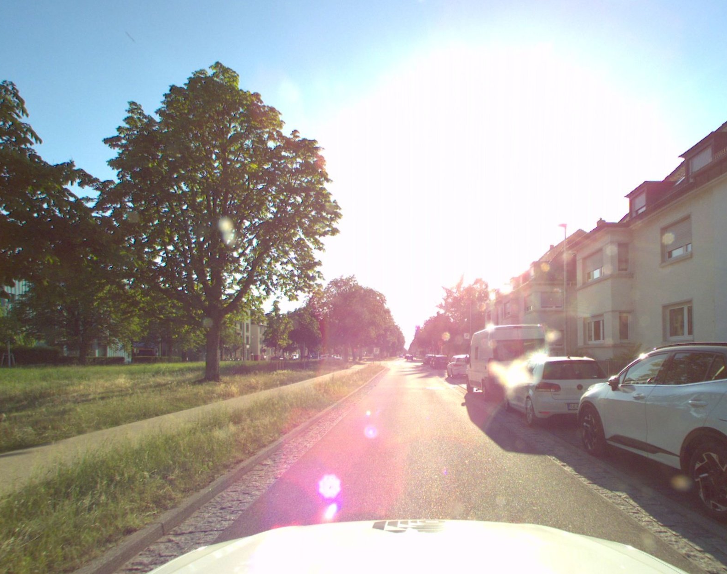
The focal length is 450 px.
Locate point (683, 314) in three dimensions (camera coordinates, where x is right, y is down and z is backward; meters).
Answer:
(12.28, 0.99, -16.04)

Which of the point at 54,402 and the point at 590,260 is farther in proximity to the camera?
the point at 590,260

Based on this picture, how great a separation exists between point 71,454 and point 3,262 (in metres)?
5.55

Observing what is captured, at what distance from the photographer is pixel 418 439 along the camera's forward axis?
23.9 ft

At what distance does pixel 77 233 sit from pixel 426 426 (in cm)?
738

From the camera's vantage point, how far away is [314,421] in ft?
33.3

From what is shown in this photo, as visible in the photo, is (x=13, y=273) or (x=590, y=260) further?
(x=590, y=260)

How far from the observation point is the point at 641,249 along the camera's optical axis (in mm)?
18611

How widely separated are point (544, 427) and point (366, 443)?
389cm

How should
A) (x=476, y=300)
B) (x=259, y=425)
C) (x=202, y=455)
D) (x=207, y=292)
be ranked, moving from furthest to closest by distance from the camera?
(x=476, y=300), (x=207, y=292), (x=259, y=425), (x=202, y=455)

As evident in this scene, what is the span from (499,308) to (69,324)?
4388 centimetres

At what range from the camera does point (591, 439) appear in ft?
20.5

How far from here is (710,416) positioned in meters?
3.73

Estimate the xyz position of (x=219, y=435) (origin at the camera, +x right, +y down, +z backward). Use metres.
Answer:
(-2.26, 2.34, -7.06)

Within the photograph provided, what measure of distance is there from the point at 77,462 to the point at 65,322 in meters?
49.8

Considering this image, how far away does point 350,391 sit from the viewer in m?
17.7

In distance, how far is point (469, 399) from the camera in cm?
1469

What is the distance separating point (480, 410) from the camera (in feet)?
37.2

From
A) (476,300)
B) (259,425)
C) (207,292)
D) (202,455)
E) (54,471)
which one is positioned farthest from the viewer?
(476,300)

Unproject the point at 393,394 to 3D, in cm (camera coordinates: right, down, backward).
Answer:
(116, 403, -1647)

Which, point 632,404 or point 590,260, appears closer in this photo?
point 632,404

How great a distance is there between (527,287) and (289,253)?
23910 mm

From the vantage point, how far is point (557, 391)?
27.6ft
